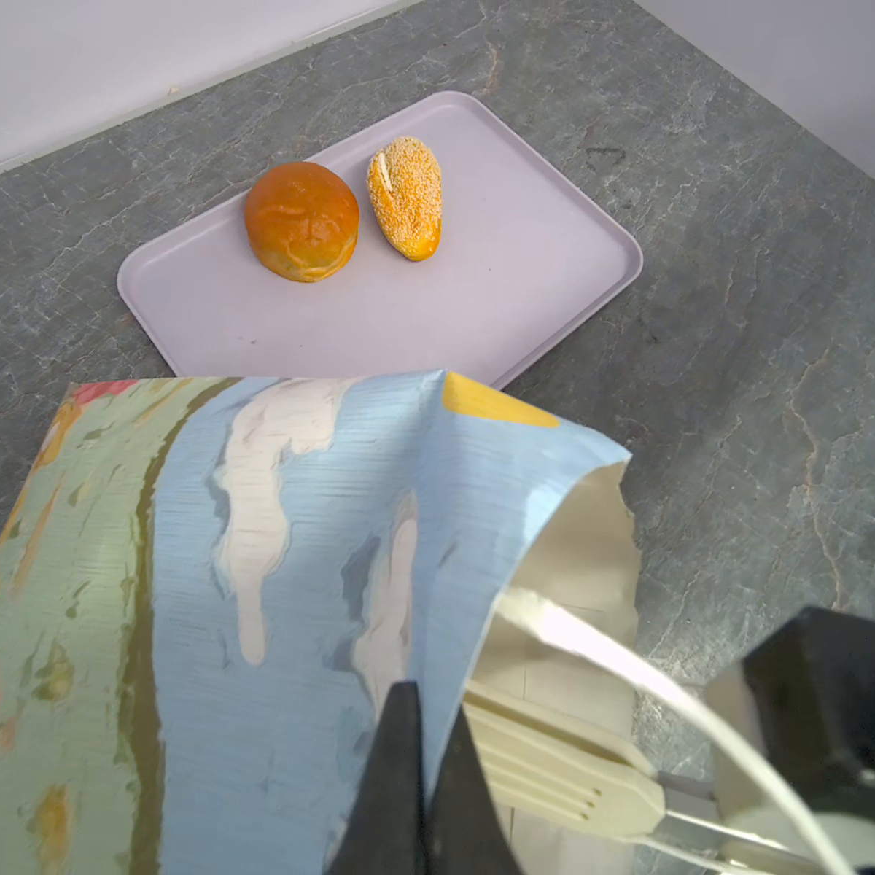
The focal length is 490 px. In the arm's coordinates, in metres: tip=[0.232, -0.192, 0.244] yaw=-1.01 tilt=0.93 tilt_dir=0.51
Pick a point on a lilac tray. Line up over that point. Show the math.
Lilac tray: at (537, 257)
Spot straight below the gripper: (380, 702)
Offset right in the picture ≈ 0.132 m
Offset up in the picture ≈ 0.328 m
Picture right, in the arm's axes = (cos(yaw), sin(yaw)) = (cos(-1.01), sin(-1.01)) = (0.532, -0.847)
Picture up, in the arm's axes = (-sin(yaw), cos(yaw)) = (0.847, 0.532)
Move = offset right · picture right + offset up · picture up = 0.132 · (0.532, -0.847) + 0.328 · (0.847, 0.532) = (0.348, 0.063) m
Target = tip + move = (0.232, -0.192) + (0.348, 0.063) = (0.580, -0.129) m
Distance to move = √(0.348² + 0.063²) = 0.354 m
Lined up before moving (within 0.02 m)? 0.354 ≥ 0.02, so no
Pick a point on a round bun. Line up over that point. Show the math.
Round bun: at (299, 208)
Spot straight below the gripper: (380, 702)
Offset right in the picture ≈ -0.071 m
Offset up in the picture ≈ 0.317 m
Picture right, in the arm's axes = (cos(yaw), sin(yaw)) = (cos(-1.01), sin(-1.01)) = (0.532, -0.847)
Picture up, in the arm's axes = (-sin(yaw), cos(yaw)) = (0.847, 0.532)
Move = offset right · picture right + offset up · picture up = -0.071 · (0.532, -0.847) + 0.317 · (0.847, 0.532) = (0.231, 0.229) m
Target = tip + move = (0.232, -0.192) + (0.231, 0.229) = (0.463, 0.037) m
Distance to move = √(0.231² + 0.229²) = 0.325 m
Lined up before moving (within 0.02 m)? 0.325 ≥ 0.02, so no
